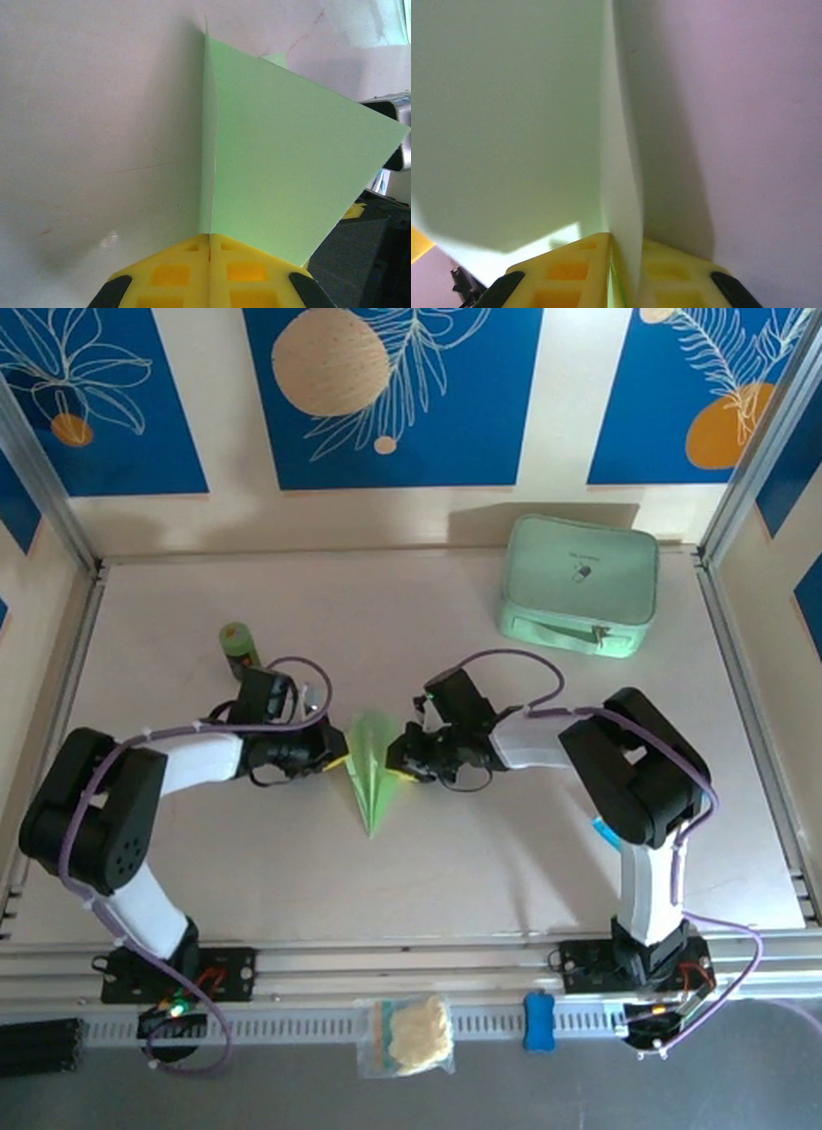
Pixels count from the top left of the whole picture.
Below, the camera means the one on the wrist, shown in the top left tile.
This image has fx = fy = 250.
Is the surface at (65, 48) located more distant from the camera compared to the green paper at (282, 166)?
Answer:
no
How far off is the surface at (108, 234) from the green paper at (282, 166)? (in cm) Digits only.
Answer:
7.6
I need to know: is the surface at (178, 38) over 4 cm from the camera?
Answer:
yes
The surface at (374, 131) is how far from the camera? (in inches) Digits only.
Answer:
4.2
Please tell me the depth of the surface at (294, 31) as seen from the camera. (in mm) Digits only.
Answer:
153
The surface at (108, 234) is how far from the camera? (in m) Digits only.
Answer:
0.093
